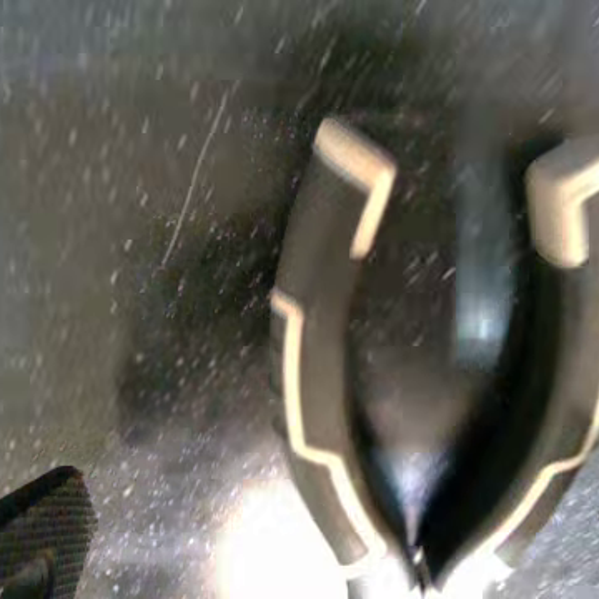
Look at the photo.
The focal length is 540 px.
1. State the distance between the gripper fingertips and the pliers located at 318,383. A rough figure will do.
~2 cm
